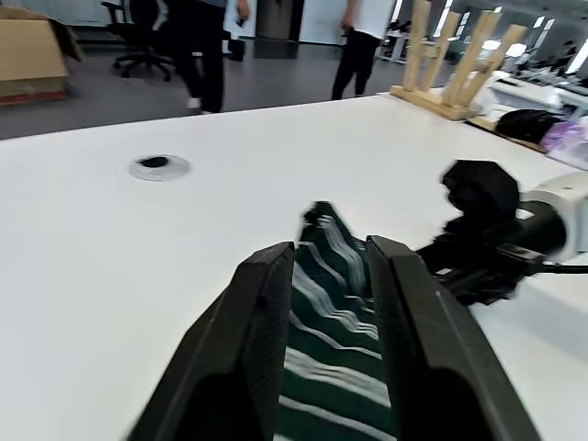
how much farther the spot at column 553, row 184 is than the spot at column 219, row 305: 19 centimeters
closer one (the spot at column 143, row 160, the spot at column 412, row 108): The spot at column 143, row 160
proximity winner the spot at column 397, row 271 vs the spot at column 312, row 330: The spot at column 397, row 271
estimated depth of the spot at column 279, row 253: 8 centimeters
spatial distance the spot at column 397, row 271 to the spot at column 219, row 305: 4 centimeters
